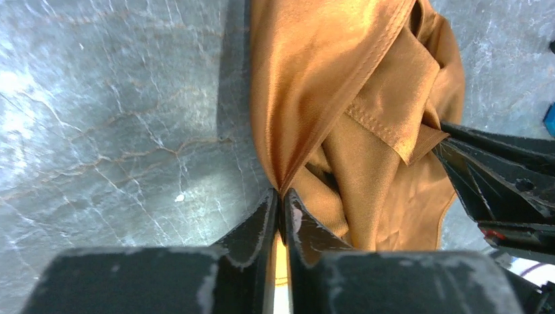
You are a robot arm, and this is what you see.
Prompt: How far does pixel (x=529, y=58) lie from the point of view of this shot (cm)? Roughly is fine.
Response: 33 cm

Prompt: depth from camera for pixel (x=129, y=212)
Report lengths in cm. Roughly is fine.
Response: 15 cm

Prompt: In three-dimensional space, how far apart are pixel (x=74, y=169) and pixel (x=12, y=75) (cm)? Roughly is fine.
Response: 4 cm

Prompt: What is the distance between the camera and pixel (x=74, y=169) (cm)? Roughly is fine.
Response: 13 cm

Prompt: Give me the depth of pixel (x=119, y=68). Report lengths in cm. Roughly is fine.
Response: 13 cm

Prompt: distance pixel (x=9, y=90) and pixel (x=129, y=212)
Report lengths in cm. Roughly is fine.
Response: 7 cm

